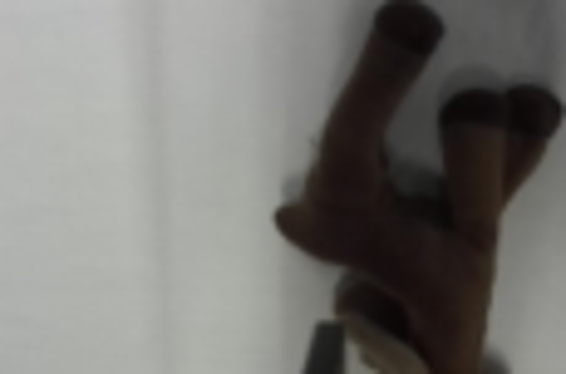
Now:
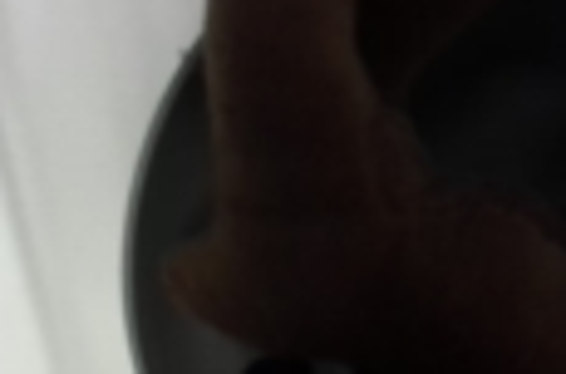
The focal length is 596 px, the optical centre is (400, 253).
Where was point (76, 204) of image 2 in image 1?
out of view
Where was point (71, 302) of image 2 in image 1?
out of view
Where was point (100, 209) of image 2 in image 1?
out of view
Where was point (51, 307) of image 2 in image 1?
out of view
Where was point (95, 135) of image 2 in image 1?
out of view
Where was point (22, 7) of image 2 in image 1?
out of view
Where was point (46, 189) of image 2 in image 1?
out of view
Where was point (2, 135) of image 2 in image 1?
out of view
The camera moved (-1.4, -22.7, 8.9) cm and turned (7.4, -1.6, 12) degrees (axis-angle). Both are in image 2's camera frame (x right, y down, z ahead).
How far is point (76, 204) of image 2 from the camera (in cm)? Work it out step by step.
Match in image 1: out of view, so can't triangulate
Estimated depth ≈ 18.1 cm
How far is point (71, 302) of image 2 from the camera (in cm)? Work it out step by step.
Match in image 1: out of view, so can't triangulate
Estimated depth ≈ 18.7 cm
